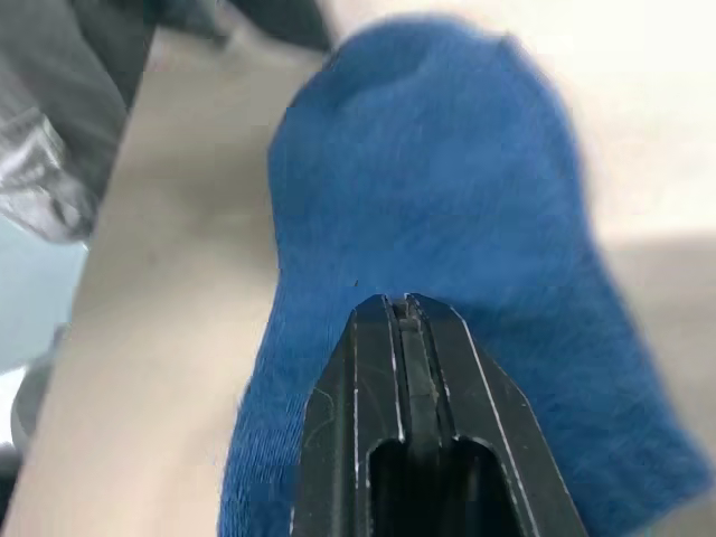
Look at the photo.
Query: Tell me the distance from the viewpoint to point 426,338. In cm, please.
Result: 7.2 centimetres
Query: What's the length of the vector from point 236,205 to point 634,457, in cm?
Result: 12.7 centimetres
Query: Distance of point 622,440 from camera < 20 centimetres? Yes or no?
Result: Yes
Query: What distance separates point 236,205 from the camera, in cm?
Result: 15.0 centimetres
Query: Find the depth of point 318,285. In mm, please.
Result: 110 millimetres
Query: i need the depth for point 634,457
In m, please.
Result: 0.071 metres
